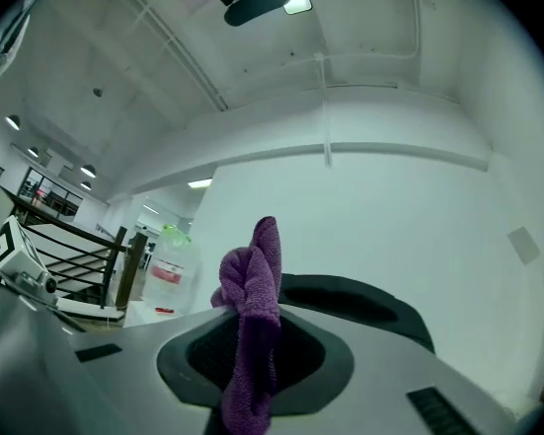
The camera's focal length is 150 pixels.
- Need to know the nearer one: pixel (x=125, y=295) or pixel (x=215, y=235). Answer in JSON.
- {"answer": "pixel (x=215, y=235)"}
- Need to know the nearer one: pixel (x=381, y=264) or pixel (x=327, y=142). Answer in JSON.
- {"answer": "pixel (x=381, y=264)"}
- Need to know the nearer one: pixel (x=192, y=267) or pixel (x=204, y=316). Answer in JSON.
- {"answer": "pixel (x=204, y=316)"}
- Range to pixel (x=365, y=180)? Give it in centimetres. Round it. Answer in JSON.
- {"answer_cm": 83}
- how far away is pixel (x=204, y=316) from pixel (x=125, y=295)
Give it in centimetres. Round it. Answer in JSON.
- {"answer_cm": 250}
